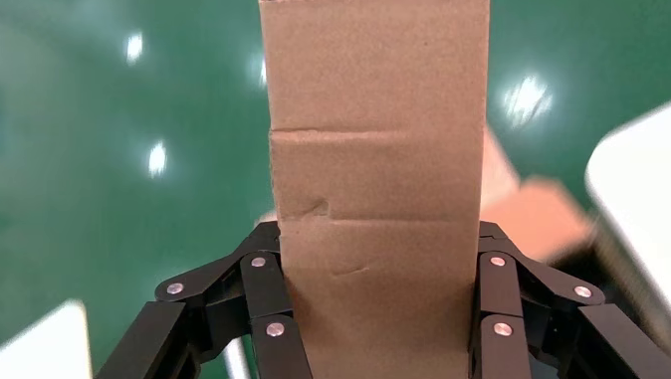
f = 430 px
<question>Find the real distance, not the image one, between the spot at (497, 132) and the spot at (665, 63).</question>
<answer>0.204 metres</answer>
<question>Estimate the camera's range to the spot at (497, 95).</question>
<answer>0.573 metres</answer>
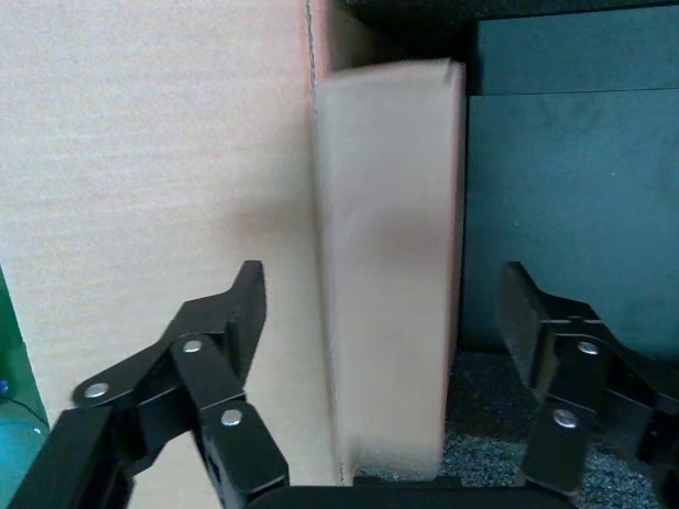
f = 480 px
<question>Find the real distance, not the image one, between the spot at (113, 176) and the spot at (13, 33).</question>
<answer>0.061 metres</answer>
<question>Estimate the camera's range to the spot at (115, 321).</question>
<answer>0.219 metres</answer>
